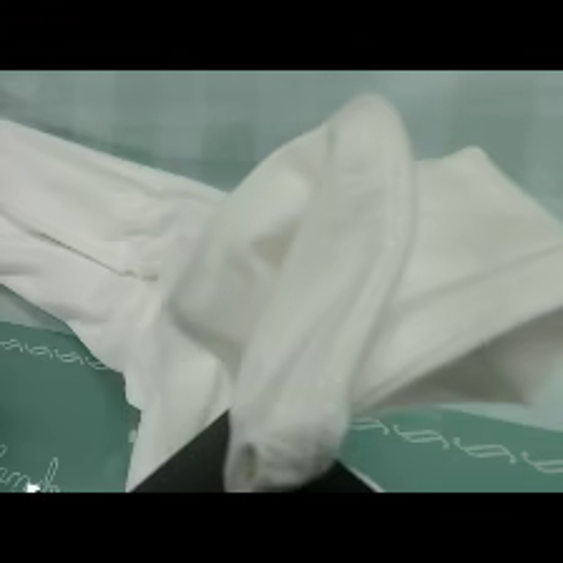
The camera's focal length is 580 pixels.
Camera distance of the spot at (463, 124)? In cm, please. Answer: 30.8 cm.
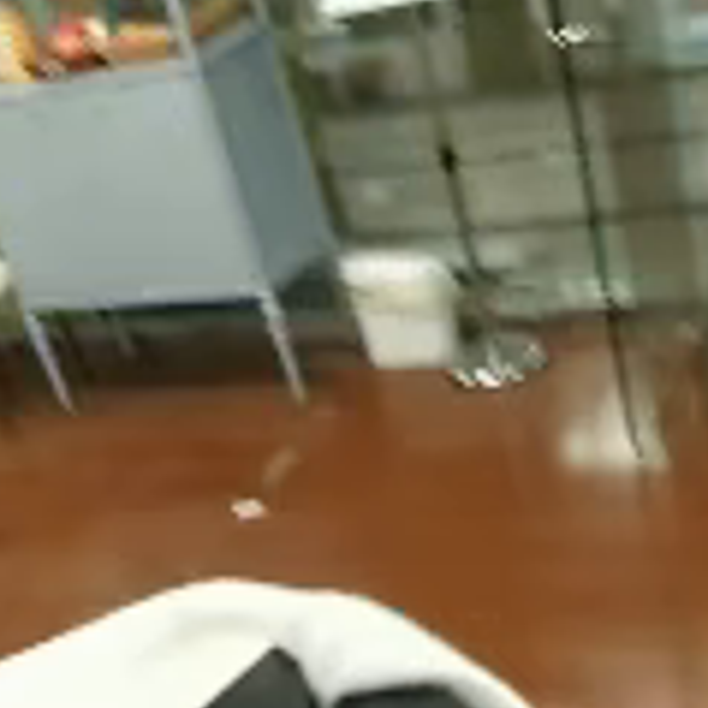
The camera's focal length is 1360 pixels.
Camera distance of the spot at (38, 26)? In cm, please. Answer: 376.9 cm.
